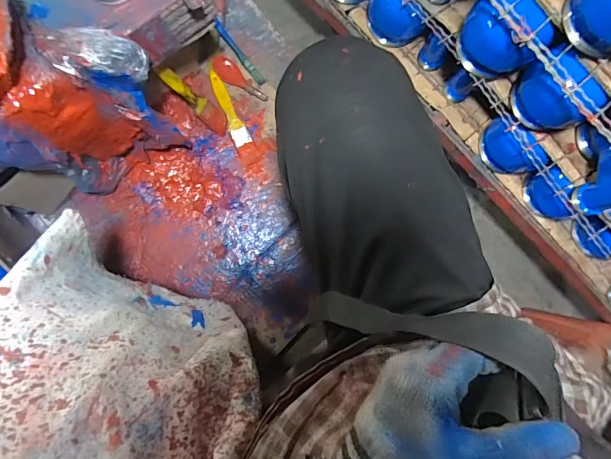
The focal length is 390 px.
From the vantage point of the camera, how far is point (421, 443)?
7.97 inches

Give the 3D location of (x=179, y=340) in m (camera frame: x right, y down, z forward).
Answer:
(-0.133, 0.117, 0.407)

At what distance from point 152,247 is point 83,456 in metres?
0.431

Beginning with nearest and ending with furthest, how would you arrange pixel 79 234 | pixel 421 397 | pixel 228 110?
pixel 421 397 → pixel 79 234 → pixel 228 110

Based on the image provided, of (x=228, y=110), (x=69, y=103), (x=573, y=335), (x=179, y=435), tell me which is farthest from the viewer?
(x=228, y=110)

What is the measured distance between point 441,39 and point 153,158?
19.31 inches

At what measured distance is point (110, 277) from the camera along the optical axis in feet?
1.429

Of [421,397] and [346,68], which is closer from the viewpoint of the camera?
[421,397]

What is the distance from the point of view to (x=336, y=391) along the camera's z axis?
313 millimetres

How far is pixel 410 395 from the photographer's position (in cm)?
21.2

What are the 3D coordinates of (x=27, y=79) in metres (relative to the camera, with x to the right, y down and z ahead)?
(-0.303, -0.164, 0.420)

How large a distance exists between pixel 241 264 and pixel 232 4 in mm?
493

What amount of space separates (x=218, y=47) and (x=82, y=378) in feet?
2.044

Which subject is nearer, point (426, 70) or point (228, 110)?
point (426, 70)

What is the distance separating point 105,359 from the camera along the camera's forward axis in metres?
0.316

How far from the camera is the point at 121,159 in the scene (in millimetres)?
649

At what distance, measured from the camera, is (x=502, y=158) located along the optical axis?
575 mm

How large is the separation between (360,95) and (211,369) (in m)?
0.290

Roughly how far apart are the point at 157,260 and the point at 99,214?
0.130 m

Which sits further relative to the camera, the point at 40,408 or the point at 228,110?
the point at 228,110

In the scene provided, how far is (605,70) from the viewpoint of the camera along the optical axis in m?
0.406

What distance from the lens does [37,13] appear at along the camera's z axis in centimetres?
43.9

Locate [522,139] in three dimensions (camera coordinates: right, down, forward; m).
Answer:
(0.288, -0.119, 0.510)
